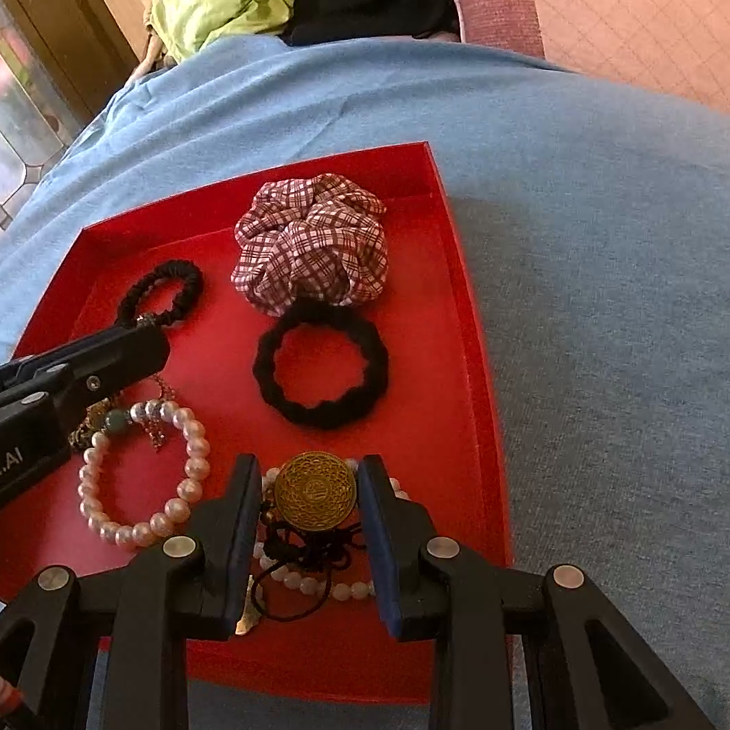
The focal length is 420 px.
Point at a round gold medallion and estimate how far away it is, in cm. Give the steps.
Position in the image: (314, 490)
Edge pixels: (313, 451), (313, 532)
Span in the image = 532 - 451 = 81 px
Real span ~ 2.4 cm
Distance = focal length * real span / span in the image = 420 * 2.4 / 81 = 12.4 cm
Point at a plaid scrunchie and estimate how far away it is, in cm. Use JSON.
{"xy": [313, 245], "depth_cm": 16.3}
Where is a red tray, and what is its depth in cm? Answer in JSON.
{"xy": [471, 323], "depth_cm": 13.6}
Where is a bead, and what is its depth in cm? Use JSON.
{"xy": [196, 468], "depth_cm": 15.5}
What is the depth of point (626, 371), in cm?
13.1
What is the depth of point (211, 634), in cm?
6.6
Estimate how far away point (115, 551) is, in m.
0.151
